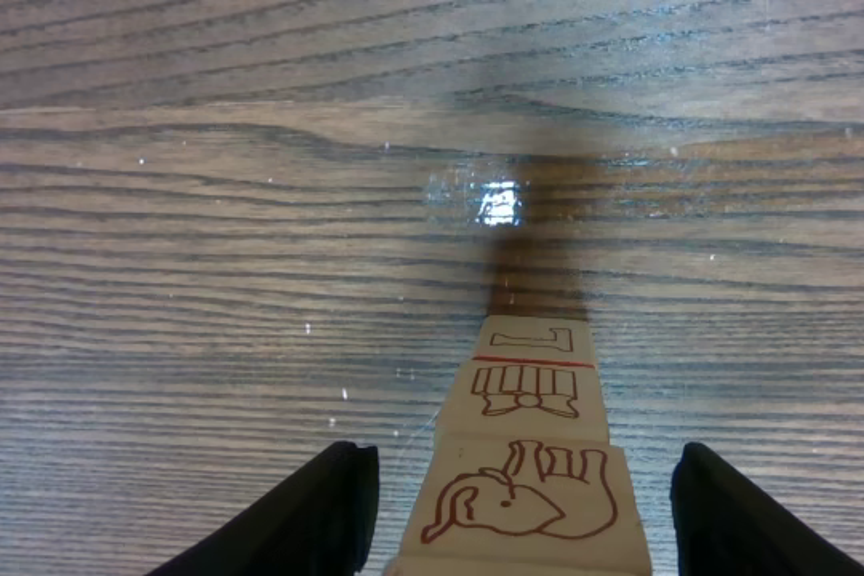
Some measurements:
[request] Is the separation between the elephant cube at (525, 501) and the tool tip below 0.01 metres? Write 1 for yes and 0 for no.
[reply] 0
